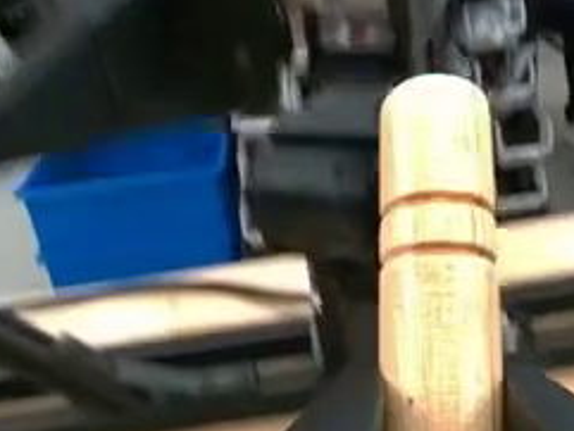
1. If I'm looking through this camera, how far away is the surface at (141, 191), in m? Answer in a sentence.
Its depth is about 2.01 m.
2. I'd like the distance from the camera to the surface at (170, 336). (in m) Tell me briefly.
Maybe 0.49 m.
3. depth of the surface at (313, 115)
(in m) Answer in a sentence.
It's 0.38 m away.
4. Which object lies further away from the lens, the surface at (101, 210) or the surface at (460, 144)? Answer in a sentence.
The surface at (101, 210) is deeper.
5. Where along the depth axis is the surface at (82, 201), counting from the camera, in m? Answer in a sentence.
The camera is 2.03 m from the surface at (82, 201).
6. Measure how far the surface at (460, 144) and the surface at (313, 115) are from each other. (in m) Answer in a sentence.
It's about 0.28 m.
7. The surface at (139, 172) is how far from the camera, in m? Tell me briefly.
Roughly 2.24 m from the viewpoint.
